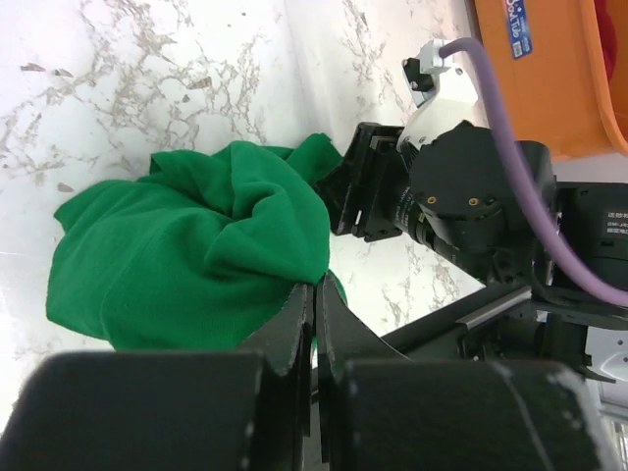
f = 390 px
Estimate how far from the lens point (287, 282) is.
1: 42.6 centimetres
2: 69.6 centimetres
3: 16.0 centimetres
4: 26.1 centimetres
3: 16.0 centimetres
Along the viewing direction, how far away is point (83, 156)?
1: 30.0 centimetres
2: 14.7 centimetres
1: 30.0 centimetres
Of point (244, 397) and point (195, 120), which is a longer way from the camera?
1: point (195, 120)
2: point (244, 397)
1: point (195, 120)
